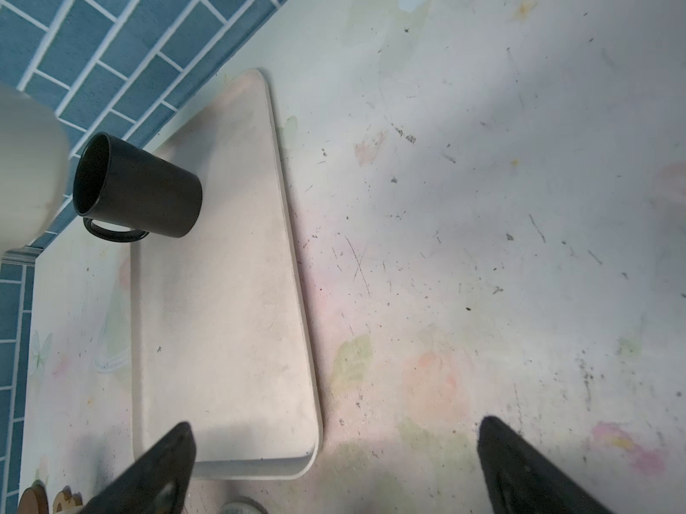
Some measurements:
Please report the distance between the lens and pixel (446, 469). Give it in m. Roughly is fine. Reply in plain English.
The picture puts pixel (446, 469) at a depth of 0.18 meters.
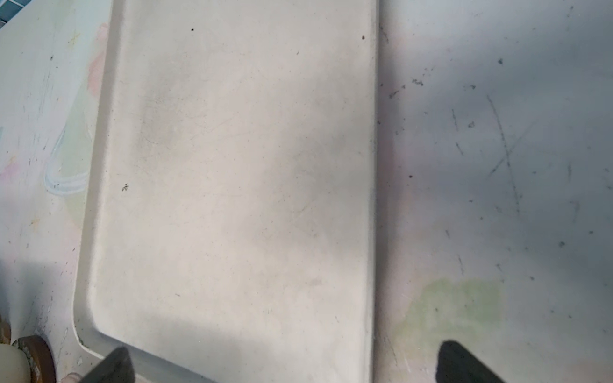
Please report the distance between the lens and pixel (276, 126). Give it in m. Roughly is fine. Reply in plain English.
The picture puts pixel (276, 126) at a depth of 0.20 meters.
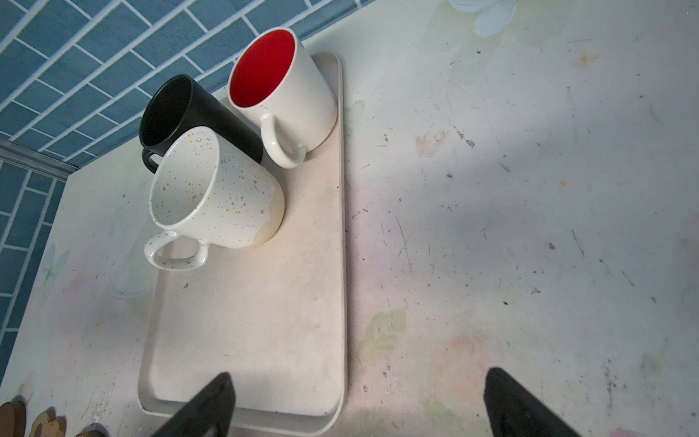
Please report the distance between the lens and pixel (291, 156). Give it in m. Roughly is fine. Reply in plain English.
The picture puts pixel (291, 156) at a depth of 0.27 meters.
